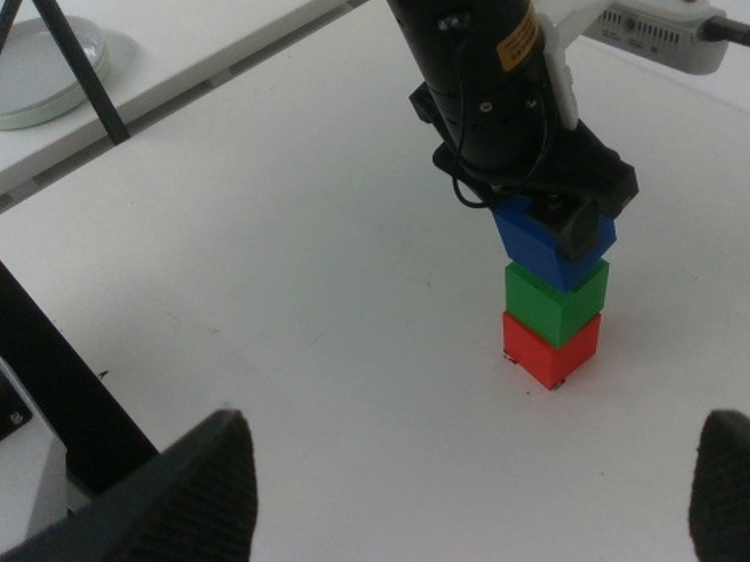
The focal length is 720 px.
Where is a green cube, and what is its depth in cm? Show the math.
Position in the image: (553, 313)
Endpoints: (507, 306), (603, 302)
Size in pixels = √((603 − 507)² + (306 − 302)²) = 96 px
Real size ≈ 6.4 cm
Distance from the camera = focal length × real size / size in pixels = 720 × 6.4 / 96 = 48.0 cm
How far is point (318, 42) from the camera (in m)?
0.827
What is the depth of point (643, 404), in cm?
51.7
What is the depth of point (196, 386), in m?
0.562
